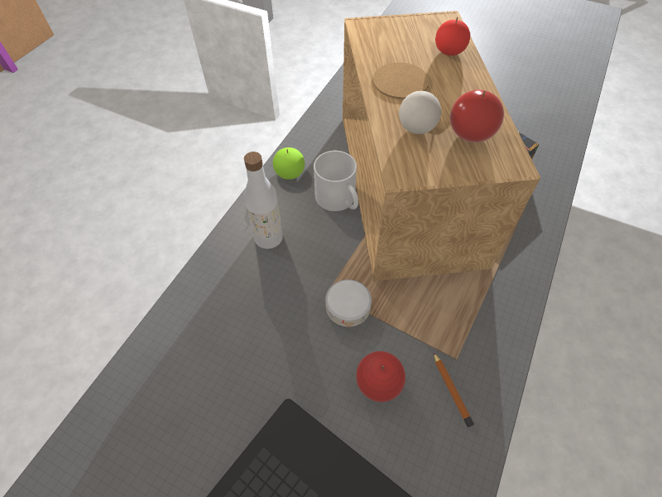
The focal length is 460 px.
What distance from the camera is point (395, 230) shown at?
77.4cm

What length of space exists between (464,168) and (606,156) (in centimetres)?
170.9

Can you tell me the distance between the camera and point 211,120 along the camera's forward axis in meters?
2.204

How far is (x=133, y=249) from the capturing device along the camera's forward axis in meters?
1.791

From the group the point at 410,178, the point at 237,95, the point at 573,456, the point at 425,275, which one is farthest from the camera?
the point at 237,95

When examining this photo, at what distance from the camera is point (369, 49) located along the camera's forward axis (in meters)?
0.896

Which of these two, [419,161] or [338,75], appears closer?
[419,161]

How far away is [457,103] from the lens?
0.716 meters

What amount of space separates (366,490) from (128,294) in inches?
50.36

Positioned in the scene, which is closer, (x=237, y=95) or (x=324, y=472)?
(x=324, y=472)

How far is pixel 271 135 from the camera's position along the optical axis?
214.5 cm

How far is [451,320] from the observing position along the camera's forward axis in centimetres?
86.1

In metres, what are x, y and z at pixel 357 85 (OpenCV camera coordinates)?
(0.062, -0.384, 1.089)

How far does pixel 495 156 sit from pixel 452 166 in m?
0.075

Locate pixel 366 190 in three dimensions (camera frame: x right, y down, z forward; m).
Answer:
(0.079, -0.131, 1.033)

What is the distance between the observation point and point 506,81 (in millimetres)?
1261

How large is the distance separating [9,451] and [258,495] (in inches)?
44.37

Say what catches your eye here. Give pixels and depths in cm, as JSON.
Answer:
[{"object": "bottle", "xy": [261, 204], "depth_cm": 84.0}, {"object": "can", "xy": [347, 302], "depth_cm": 84.4}, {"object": "mug", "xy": [335, 190], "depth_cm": 95.3}, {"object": "coaster", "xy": [400, 79], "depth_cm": 83.6}]
